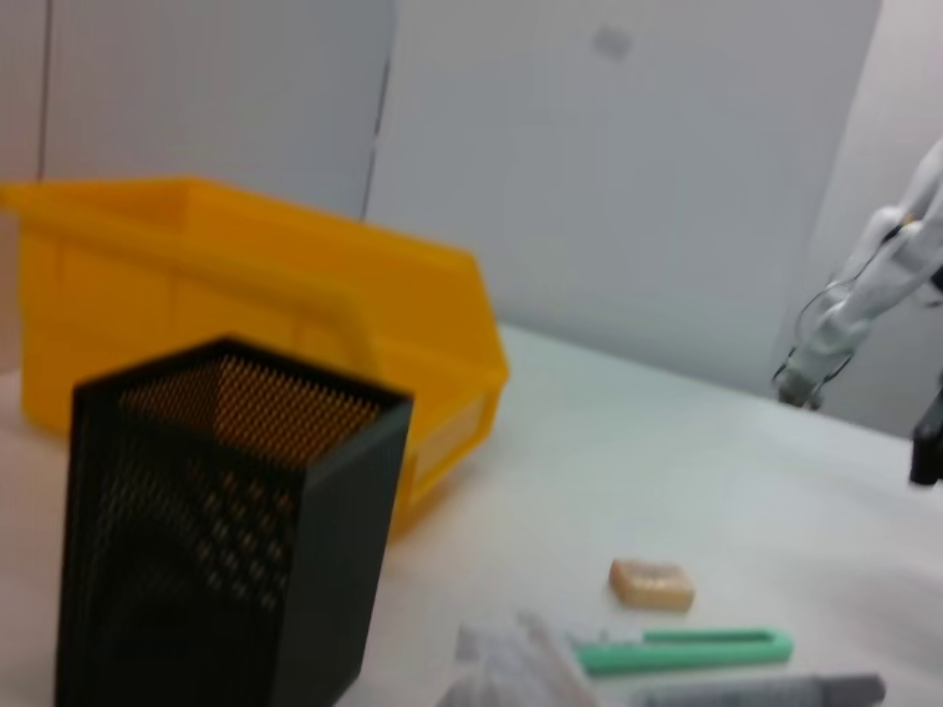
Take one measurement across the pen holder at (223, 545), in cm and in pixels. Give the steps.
Real size: about 9.7 cm
Edges: (67, 518), (386, 537)
Size in pixels = sqrt((386 - 67)^2 + (537 - 518)^2) = 320 px
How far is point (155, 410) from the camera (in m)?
0.279
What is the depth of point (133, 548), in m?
0.252
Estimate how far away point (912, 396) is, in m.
2.319
